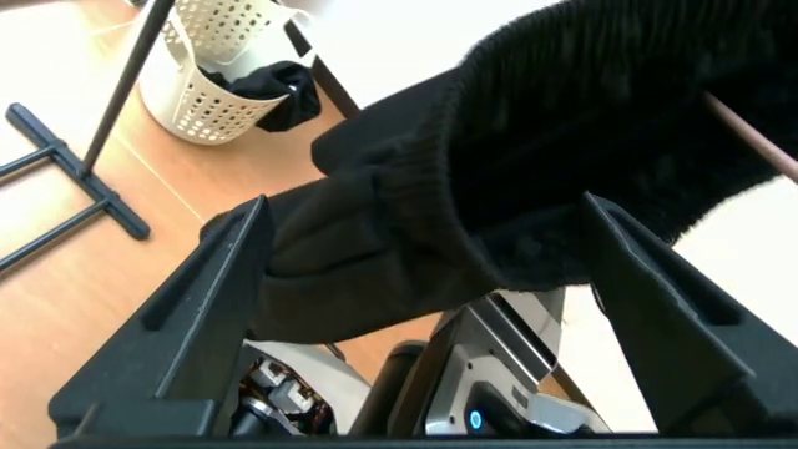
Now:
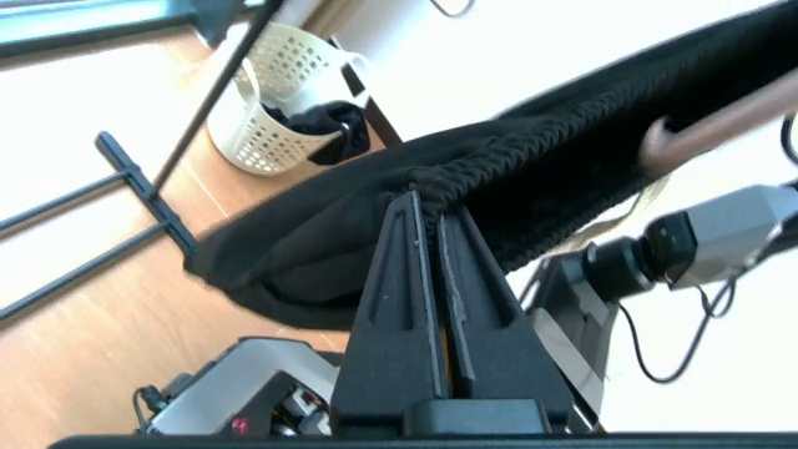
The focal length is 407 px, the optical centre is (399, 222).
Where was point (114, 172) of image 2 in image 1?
[35, 150]
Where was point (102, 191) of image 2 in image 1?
[24, 171]
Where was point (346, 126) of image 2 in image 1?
[293, 88]
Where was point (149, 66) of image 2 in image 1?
[62, 27]
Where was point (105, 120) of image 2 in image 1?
[16, 90]
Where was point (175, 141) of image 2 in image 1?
[105, 112]
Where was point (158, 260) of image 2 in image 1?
[101, 242]
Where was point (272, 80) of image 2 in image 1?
[209, 41]
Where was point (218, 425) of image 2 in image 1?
hidden
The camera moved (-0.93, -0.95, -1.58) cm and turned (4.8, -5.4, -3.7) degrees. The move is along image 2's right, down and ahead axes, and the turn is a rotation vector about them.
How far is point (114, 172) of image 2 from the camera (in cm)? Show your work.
Same point in image 1: (35, 150)
Lens distortion: small
With the camera's turn undone = (35, 150) rotated by (-4.8, 5.4, 3.7) degrees = (107, 169)
Shift in x = 107 - 114 = -7 px, too small to triangulate
Depth ≈ 100.4 cm
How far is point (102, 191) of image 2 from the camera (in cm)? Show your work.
Same point in image 1: (24, 171)
Lens distortion: small
With the camera's turn undone = (24, 171) rotated by (-4.8, 5.4, 3.7) degrees = (95, 187)
Shift in x = 95 - 102 = -7 px, too small to triangulate
Depth ≈ 97.5 cm
